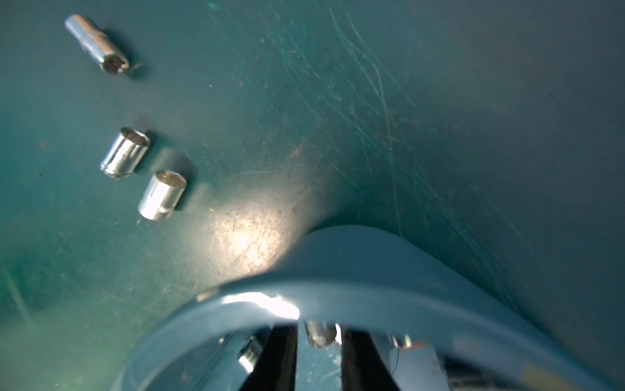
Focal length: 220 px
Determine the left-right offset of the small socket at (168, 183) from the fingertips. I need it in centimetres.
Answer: 6.5 centimeters left
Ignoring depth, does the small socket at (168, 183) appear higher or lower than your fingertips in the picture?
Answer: higher
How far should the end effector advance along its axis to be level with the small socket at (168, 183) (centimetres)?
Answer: about 2.5 centimeters
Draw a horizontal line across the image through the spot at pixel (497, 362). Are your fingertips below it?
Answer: no
